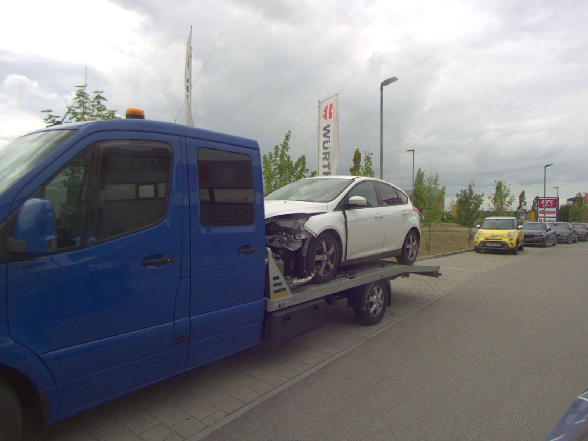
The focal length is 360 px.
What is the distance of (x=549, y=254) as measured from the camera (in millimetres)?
15403

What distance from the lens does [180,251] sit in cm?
282

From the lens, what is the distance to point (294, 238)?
4.08 m

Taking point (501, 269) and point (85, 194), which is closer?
point (85, 194)

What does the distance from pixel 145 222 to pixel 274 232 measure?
1922 mm

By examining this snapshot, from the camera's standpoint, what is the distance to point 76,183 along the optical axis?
7.67 ft

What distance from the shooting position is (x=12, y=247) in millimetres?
2032

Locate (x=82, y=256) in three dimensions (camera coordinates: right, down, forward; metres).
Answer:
(-1.34, 0.22, 2.32)

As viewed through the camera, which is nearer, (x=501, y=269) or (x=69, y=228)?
(x=69, y=228)

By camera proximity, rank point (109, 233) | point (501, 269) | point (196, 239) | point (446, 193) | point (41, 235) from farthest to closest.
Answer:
point (446, 193)
point (501, 269)
point (196, 239)
point (109, 233)
point (41, 235)

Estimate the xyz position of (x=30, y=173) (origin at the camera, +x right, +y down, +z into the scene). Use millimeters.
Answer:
(-1544, -264, 2145)

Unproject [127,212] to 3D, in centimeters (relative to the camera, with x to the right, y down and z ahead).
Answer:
(-116, -5, 257)

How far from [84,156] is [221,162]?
107cm

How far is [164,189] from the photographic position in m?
2.81

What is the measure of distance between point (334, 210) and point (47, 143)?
3.19 metres

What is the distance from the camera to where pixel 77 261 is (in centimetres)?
229

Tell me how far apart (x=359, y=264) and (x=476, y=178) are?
27616 millimetres

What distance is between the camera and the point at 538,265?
11629 millimetres

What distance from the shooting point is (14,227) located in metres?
2.02

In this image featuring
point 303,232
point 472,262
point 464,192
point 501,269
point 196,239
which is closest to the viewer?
point 196,239

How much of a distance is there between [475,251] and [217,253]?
16.4m

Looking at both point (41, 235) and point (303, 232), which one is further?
point (303, 232)

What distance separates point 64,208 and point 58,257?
291mm
